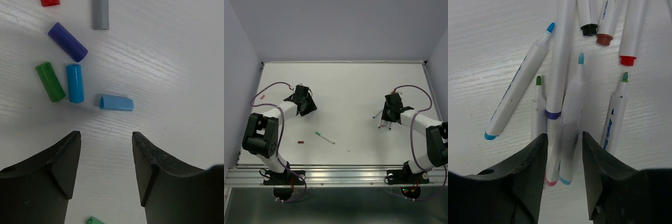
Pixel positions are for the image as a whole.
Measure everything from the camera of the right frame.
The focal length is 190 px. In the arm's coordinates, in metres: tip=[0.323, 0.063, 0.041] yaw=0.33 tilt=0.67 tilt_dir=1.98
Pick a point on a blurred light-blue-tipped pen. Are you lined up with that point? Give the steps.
Blurred light-blue-tipped pen: at (572, 107)
Going straight down, the gripper lands at: (566, 131)
Error right in the image ≈ 0.007 m
Error up in the image ≈ 0.022 m
Image right, in the arm's axes = (cos(yaw), sin(yaw)) = (cos(0.33), sin(0.33)) = (0.946, 0.324)
Image up, in the arm's axes = (-sin(yaw), cos(yaw)) = (-0.324, 0.946)
Move = error right × image right + error up × image up = 0.007 × (0.946, 0.324) + 0.022 × (-0.324, 0.946) = (-0.001, 0.023) m
Goal = tip + move = (0.323, 0.063) + (-0.001, 0.023) = (0.322, 0.086) m
Distance to move = √((-0.001)² + 0.023²) = 0.023 m
Lined up (within 0.02 m)? 0.023 ≥ 0.02, so no
